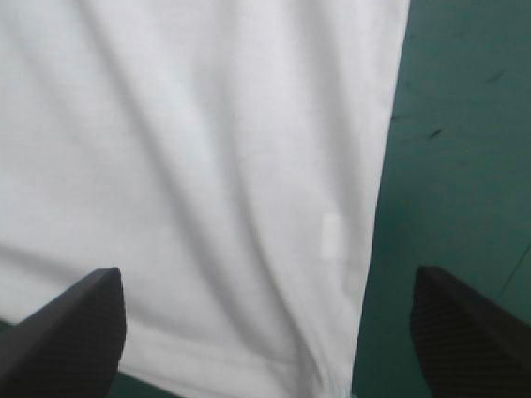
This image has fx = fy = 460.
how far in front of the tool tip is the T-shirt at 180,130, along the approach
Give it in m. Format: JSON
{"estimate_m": 0.109}
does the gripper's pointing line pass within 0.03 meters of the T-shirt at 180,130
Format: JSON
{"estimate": false}
